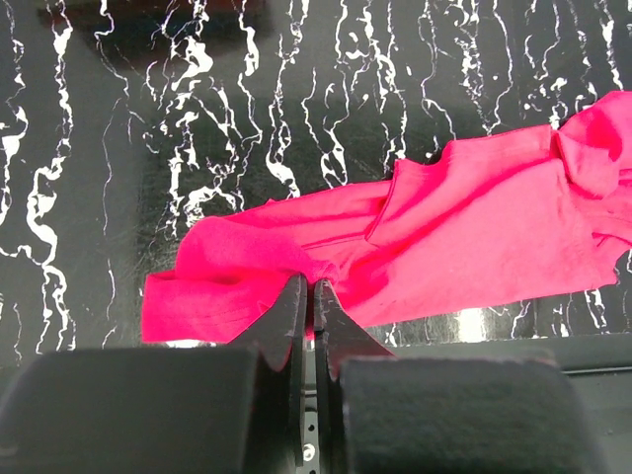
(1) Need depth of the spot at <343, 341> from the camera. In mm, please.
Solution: 88 mm.
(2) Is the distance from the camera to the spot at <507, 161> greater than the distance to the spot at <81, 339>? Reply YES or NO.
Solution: YES.
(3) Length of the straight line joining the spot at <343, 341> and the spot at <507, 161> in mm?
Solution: 374 mm.
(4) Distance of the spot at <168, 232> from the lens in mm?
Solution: 357 mm.
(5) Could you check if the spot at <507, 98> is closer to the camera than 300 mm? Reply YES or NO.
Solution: NO.
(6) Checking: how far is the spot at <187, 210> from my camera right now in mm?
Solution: 362 mm.
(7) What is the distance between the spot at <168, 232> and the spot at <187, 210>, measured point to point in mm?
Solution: 26 mm.
